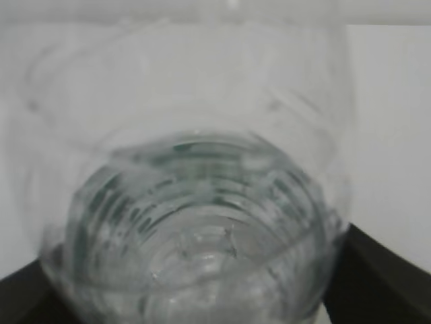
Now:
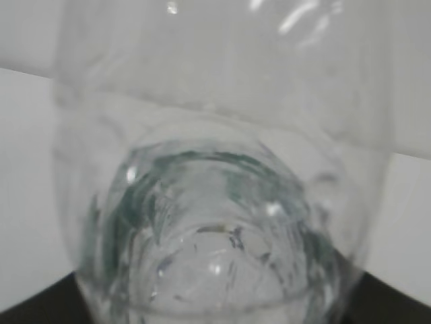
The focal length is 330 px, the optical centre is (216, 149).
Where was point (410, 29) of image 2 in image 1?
out of view
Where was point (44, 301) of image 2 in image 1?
on the gripper
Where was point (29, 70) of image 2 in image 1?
out of view
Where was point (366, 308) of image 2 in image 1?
on the gripper
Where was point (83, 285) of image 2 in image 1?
on the gripper
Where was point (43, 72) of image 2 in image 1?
out of view
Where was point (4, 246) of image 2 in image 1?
out of view
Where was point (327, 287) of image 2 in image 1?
on the gripper
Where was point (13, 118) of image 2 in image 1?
out of view
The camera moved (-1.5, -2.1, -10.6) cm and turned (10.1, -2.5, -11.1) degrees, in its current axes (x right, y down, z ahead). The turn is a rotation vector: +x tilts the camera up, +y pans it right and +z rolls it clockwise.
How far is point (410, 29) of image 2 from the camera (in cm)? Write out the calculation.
Same point in image 1: out of view, so can't triangulate
Depth ≈ 37.3 cm
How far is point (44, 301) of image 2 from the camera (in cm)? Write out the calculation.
Same point in image 1: it moves with the camera, so can't triangulate
Depth ≈ 6.6 cm
